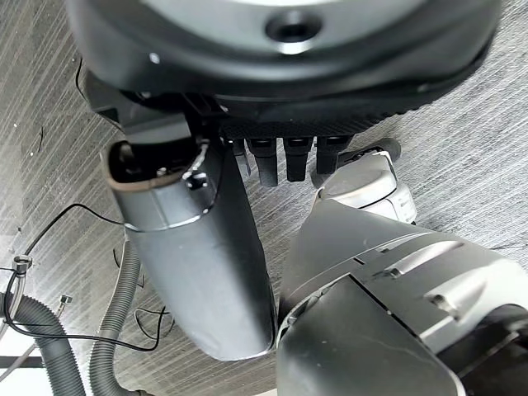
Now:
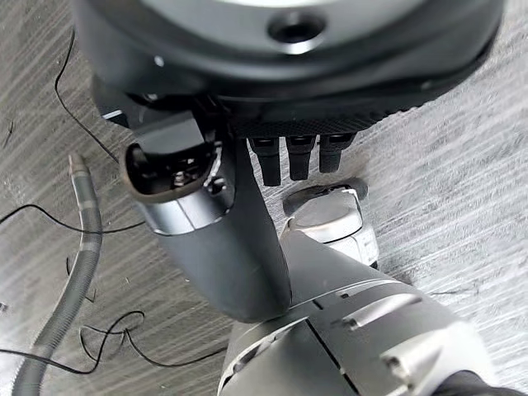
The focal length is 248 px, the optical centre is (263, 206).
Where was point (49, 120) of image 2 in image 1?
[75, 119]
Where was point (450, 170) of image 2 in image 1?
[491, 118]
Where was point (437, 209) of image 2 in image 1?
[479, 162]
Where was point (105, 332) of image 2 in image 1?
[158, 313]
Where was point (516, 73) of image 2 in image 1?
out of view
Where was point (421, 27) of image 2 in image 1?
on the gripper
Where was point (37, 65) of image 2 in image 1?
[54, 67]
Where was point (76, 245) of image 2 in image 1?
[119, 237]
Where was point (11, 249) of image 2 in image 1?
[62, 246]
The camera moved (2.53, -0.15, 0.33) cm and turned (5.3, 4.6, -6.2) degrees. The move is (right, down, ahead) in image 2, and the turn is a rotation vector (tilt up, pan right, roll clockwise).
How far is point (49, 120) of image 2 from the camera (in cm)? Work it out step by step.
Same point in image 1: (75, 119)
Lens distortion: small
Corrected for the turn = (75, 119) rotated by (-5.3, -4.6, 6.2) degrees = (58, 118)
Parallax in x = 58 - 49 = 9 px, too small to triangulate
Estimated depth ≈ 69.3 cm
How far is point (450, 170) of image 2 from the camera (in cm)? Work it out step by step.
Same point in image 1: (491, 118)
Lens distortion: small
Corrected for the turn = (491, 118) rotated by (-5.3, -4.6, 6.2) degrees = (458, 170)
Parallax in x = 458 - 450 = 8 px, too small to triangulate
Estimated depth ≈ 52.9 cm
